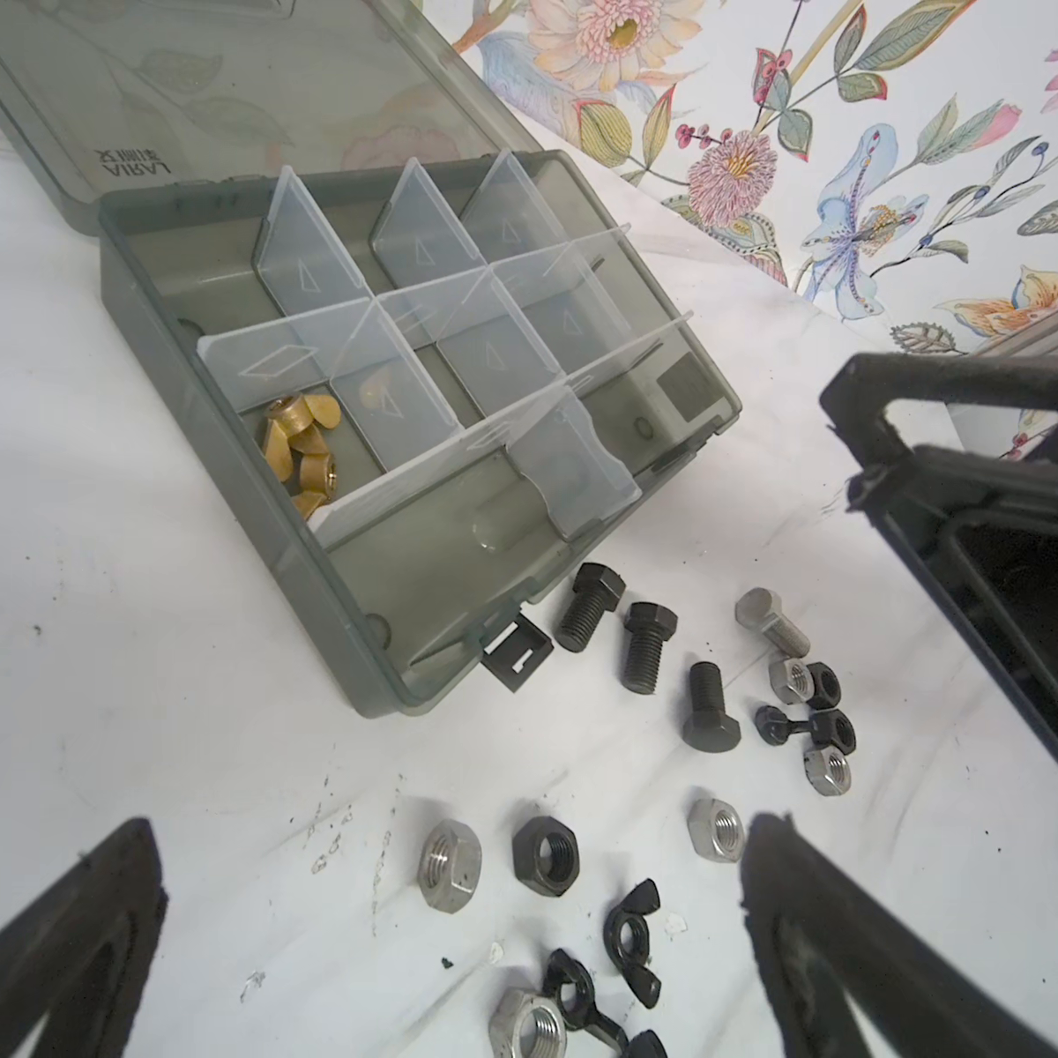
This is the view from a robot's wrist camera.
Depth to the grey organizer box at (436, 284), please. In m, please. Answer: About 0.258 m
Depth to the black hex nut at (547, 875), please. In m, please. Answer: About 0.237 m
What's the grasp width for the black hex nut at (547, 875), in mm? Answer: About 28 mm
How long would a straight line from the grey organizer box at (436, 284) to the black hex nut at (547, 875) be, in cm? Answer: About 23.3 cm
